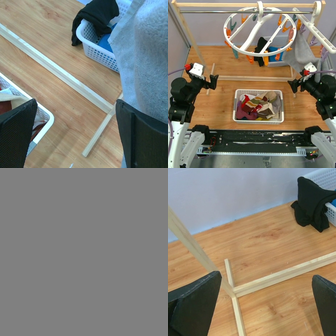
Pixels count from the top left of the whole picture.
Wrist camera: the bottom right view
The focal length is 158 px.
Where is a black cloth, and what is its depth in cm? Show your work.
Position in the image: (313, 198)
Edge pixels: (306, 225), (320, 187)
Size in pixels = √((320 − 306)² + (225 − 187)²) = 40 px
Physical size ≈ 14.1 cm
Depth = focal length × physical size ÷ size in pixels = 158 × 14.1 ÷ 40 = 55.7 cm
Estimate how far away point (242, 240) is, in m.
0.606
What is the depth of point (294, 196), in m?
0.702
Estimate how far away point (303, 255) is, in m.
0.530
